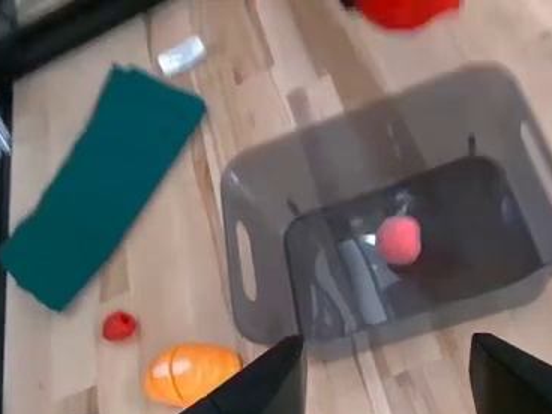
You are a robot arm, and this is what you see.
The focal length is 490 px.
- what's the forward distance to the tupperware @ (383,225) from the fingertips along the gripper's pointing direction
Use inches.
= 9.3
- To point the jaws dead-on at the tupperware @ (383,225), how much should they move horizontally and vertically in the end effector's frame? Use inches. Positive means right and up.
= (0.5, -1.3)
